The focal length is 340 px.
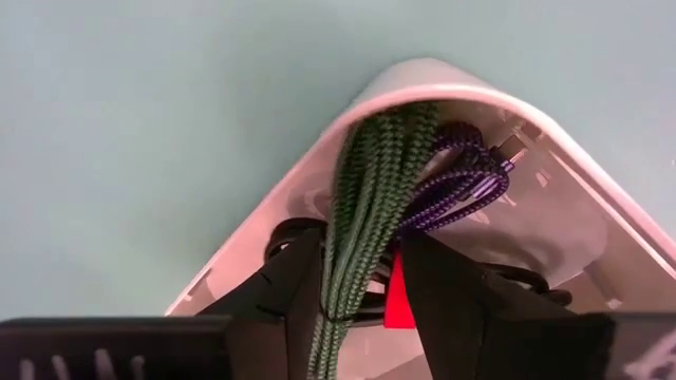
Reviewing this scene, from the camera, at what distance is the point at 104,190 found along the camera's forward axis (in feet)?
0.58

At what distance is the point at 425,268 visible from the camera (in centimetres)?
8.4

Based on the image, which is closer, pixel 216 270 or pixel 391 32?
pixel 391 32

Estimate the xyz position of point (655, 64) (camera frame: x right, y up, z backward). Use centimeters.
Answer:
(10.0, 3.8, -10.7)

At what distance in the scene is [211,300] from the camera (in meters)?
0.19

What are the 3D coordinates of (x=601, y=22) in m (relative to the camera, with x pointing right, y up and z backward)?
(0.081, 0.050, -0.104)

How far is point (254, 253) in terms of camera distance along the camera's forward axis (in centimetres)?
17.5

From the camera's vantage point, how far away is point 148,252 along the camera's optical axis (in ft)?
0.64

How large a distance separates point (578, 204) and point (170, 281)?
0.691ft

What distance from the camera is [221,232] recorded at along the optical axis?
175mm

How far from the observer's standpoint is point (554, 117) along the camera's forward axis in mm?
120

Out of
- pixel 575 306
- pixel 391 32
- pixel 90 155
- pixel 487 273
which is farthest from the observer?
pixel 90 155

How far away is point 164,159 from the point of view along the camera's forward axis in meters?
0.16

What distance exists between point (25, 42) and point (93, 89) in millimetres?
31

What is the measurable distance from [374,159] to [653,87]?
9.3 cm

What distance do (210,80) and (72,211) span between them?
124mm

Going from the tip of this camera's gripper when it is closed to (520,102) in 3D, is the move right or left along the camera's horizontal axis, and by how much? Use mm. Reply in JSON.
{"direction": "right", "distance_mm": 47}

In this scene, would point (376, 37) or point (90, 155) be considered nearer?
point (376, 37)

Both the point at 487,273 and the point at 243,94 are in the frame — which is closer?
the point at 487,273

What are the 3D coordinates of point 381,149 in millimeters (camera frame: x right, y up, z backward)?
(15, 12, -110)

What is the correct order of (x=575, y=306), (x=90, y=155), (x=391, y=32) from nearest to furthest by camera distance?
1. (x=391, y=32)
2. (x=575, y=306)
3. (x=90, y=155)

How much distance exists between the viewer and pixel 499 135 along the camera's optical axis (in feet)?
0.40

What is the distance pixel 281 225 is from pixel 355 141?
5.3cm

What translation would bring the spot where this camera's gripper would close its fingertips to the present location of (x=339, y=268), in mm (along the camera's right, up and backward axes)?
(-9, -10, -10)

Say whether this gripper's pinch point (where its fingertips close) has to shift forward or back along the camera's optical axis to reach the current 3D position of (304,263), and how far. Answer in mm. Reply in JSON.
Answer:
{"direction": "back", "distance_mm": 29}

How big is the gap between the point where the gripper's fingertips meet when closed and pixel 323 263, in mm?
22

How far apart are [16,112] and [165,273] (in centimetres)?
10.9
